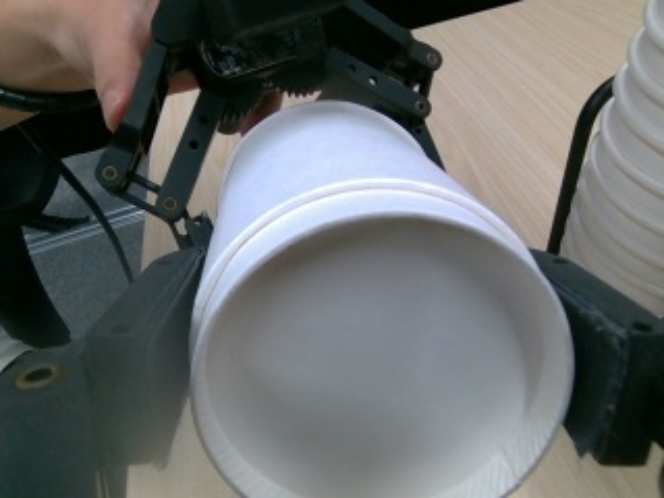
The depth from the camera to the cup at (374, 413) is 8.0 cm.
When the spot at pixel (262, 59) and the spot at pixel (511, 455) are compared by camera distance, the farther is the spot at pixel (262, 59).
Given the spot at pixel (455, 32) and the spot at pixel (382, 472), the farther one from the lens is the spot at pixel (455, 32).
